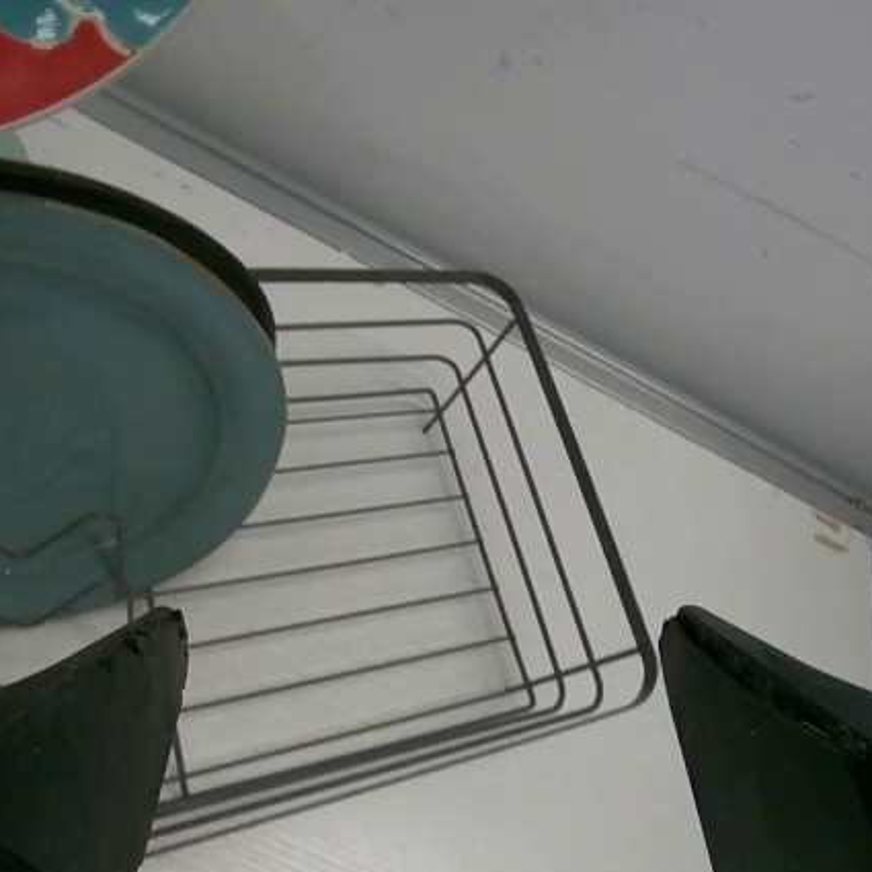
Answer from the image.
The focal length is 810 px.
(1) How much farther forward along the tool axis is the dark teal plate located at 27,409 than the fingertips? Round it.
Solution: 15cm
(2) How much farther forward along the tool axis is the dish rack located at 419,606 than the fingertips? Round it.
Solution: 18cm
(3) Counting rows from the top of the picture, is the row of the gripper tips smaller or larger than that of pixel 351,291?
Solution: larger
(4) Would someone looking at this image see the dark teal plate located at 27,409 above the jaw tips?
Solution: yep
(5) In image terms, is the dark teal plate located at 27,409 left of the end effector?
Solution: yep
